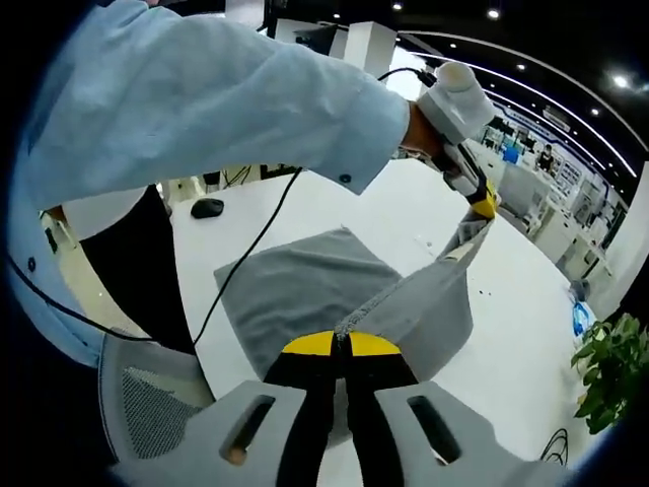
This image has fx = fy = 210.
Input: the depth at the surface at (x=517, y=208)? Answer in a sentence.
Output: Relative to the camera, the surface at (x=517, y=208) sits at a depth of 168.0 centimetres.
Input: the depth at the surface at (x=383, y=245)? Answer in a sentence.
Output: Relative to the camera, the surface at (x=383, y=245) sits at a depth of 52.3 centimetres.
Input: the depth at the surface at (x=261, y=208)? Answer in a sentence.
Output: Relative to the camera, the surface at (x=261, y=208) sits at a depth of 55.8 centimetres.
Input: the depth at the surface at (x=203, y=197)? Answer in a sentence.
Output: Relative to the camera, the surface at (x=203, y=197) sits at a depth of 56.9 centimetres.
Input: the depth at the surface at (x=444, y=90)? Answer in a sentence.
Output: Relative to the camera, the surface at (x=444, y=90) sits at a depth of 14.9 centimetres.
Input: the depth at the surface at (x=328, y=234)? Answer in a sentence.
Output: Relative to the camera, the surface at (x=328, y=234) sits at a depth of 51.2 centimetres.
